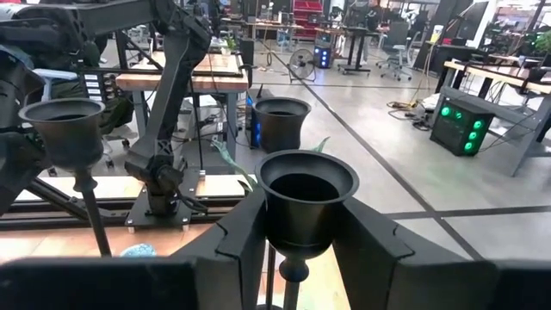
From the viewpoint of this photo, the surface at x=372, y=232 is 0.07 meters away.
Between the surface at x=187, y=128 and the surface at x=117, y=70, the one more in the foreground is the surface at x=117, y=70.
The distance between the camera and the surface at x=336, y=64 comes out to 5.85 meters.
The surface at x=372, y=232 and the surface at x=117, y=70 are 1.93 meters apart.
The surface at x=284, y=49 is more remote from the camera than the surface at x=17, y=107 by 5.26 meters.
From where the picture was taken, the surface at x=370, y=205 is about 2.08 meters away.
